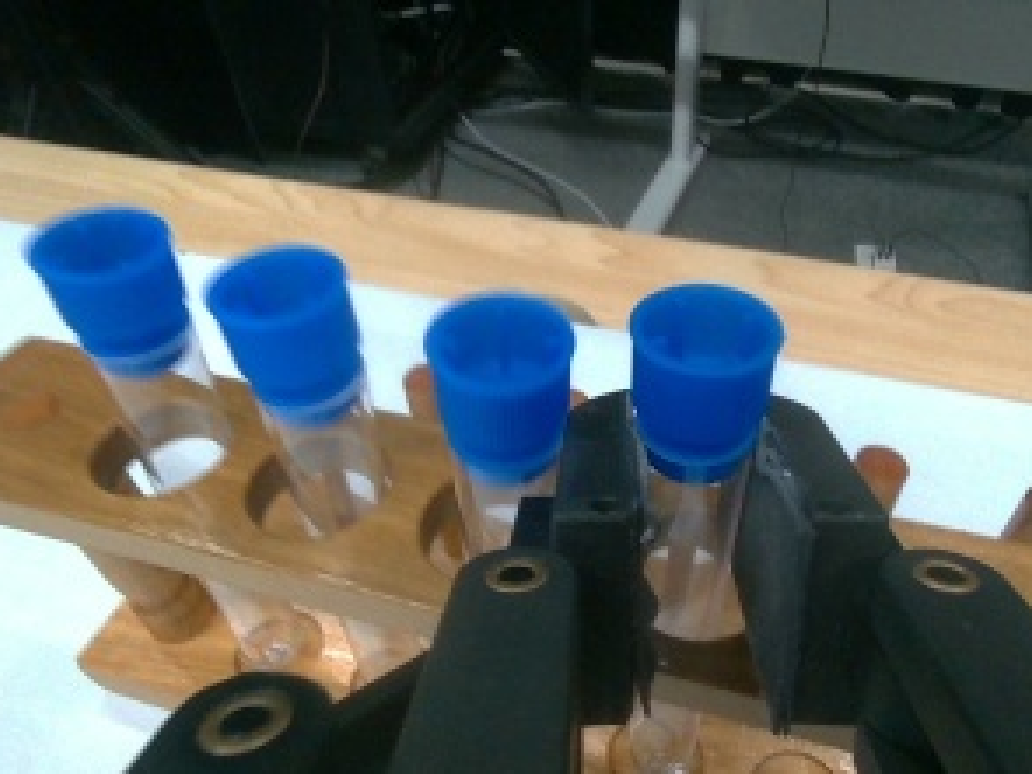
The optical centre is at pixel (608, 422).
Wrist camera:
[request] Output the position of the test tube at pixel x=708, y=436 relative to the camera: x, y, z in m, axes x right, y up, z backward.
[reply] (0.009, -0.001, -0.071)
